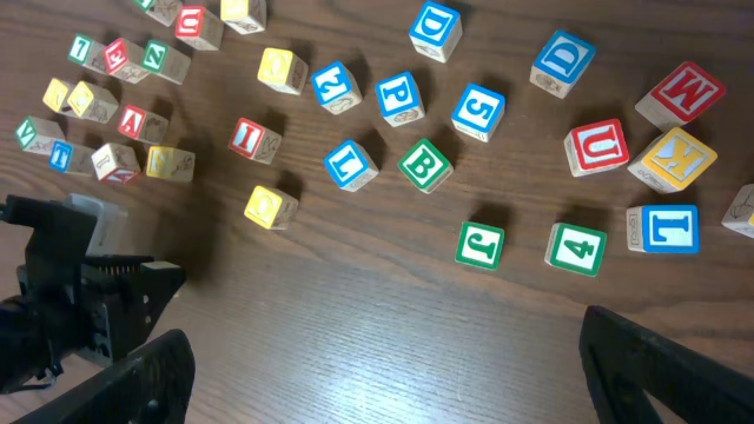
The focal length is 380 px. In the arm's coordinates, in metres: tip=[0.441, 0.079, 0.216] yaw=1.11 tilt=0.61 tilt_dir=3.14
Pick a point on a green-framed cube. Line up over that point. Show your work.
Green-framed cube: pixel (483, 237)
Going straight down, the gripper lands at: (456, 283)
Error right in the image: about 0.022 m
Error up in the image: about 0.036 m
Image right, in the arm's axes = (cos(yaw), sin(yaw)) = (cos(1.11), sin(1.11)) = (0.445, 0.896)
Image up, in the arm's axes = (-sin(yaw), cos(yaw)) = (-0.896, 0.445)
Move = error right * image right + error up * image up = 0.022 * (0.445, 0.896) + 0.036 * (-0.896, 0.445) = (-0.022, 0.036) m
Target = tip + move = (0.441, 0.079) + (-0.022, 0.036) = (0.419, 0.115) m
Distance to move = sqrt((-0.022)^2 + 0.036^2) = 0.042 m
Lined up already (within 0.02 m)? 0.042 >= 0.02, so no
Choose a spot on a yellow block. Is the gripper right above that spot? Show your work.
Yellow block: pixel (679, 158)
Going straight down, the gripper lands at: (456, 283)
Error right in the image: about 0.144 m
Error up in the image: about 0.085 m
Image right, in the arm's axes = (cos(yaw), sin(yaw)) = (cos(1.11), sin(1.11)) = (0.445, 0.896)
Image up, in the arm's axes = (-sin(yaw), cos(yaw)) = (-0.896, 0.445)
Move = error right * image right + error up * image up = 0.144 * (0.445, 0.896) + 0.085 * (-0.896, 0.445) = (-0.012, 0.167) m
Target = tip + move = (0.441, 0.079) + (-0.012, 0.167) = (0.429, 0.246) m
Distance to move = sqrt((-0.012)^2 + 0.167^2) = 0.167 m
Lined up (within 0.02 m)? 0.167 >= 0.02, so no
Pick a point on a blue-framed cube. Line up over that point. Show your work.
Blue-framed cube: pixel (480, 110)
Going straight down, the gripper lands at: (456, 283)
Error right in the image: about 0.022 m
Error up in the image: about 0.128 m
Image right, in the arm's axes = (cos(yaw), sin(yaw)) = (cos(1.11), sin(1.11)) = (0.445, 0.896)
Image up, in the arm's axes = (-sin(yaw), cos(yaw)) = (-0.896, 0.445)
Move = error right * image right + error up * image up = 0.022 * (0.445, 0.896) + 0.128 * (-0.896, 0.445) = (-0.105, 0.077) m
Target = tip + move = (0.441, 0.079) + (-0.105, 0.077) = (0.336, 0.156) m
Distance to move = sqrt((-0.105)^2 + 0.077^2) = 0.130 m
Lined up already (within 0.02 m)? 0.130 >= 0.02, so no
